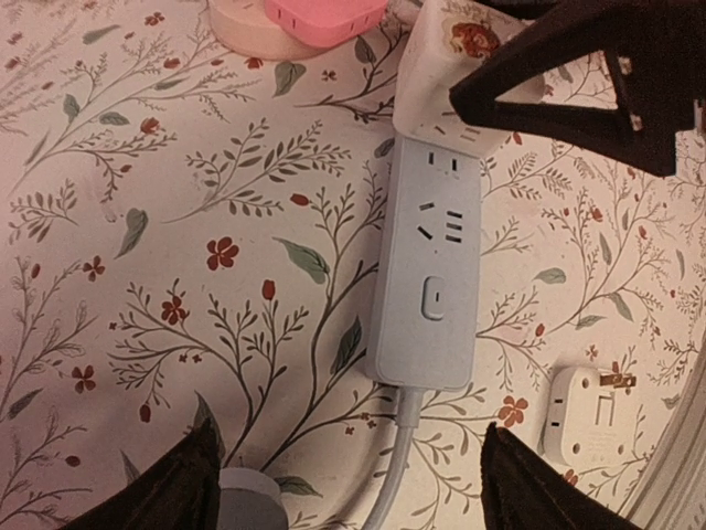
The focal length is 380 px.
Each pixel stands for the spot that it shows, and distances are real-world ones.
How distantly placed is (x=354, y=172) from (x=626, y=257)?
0.668ft

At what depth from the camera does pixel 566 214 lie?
22.2cm

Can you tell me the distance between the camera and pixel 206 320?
163mm

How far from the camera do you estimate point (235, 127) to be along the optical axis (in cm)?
19.7

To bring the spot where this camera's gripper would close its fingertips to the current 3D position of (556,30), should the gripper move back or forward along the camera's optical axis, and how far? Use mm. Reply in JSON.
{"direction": "back", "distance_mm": 17}

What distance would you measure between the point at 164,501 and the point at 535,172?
0.847 feet

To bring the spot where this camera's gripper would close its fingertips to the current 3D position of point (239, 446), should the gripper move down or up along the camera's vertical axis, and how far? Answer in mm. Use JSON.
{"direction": "down", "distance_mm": 31}

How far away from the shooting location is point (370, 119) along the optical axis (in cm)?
21.4

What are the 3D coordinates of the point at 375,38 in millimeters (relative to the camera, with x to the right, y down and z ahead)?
(19, -161, 241)

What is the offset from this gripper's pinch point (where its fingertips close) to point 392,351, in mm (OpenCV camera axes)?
(17, -15, 53)

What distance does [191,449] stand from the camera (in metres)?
0.085

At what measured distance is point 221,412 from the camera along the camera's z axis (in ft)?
0.497

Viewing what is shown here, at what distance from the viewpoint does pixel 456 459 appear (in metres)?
0.162

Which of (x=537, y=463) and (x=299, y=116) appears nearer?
(x=537, y=463)

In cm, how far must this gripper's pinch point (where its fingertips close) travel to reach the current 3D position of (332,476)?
7.3

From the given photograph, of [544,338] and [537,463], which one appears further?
[544,338]

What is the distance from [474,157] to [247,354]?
0.484 ft

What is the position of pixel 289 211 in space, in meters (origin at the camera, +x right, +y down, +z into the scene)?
(-0.030, -0.025, 0.187)

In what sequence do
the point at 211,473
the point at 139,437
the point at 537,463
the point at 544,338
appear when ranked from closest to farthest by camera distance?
the point at 537,463
the point at 211,473
the point at 139,437
the point at 544,338

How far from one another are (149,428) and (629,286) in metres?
0.302

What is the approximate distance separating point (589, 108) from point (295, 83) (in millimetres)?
170

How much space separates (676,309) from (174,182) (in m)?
0.364

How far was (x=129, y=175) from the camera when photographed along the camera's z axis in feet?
0.582

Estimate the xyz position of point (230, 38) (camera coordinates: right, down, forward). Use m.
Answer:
(-0.076, -0.142, 0.204)

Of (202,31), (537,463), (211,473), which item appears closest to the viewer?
(537,463)

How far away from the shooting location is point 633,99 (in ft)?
0.258

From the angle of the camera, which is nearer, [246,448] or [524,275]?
[246,448]
